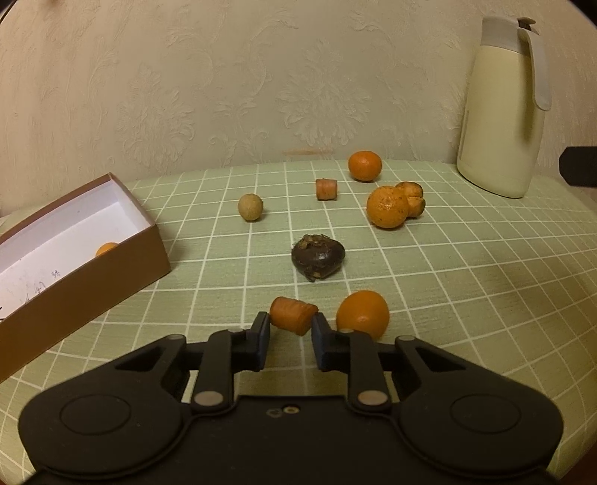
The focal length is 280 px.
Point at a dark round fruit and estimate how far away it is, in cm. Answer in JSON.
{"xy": [317, 257], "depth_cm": 18.8}
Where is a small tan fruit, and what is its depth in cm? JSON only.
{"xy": [250, 206], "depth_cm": 24.7}
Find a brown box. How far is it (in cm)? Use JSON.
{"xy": [86, 243], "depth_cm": 24.6}
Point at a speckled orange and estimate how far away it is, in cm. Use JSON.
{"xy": [387, 207], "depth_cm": 22.4}
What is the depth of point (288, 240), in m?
0.234
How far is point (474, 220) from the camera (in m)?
0.254
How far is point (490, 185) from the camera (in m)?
0.302
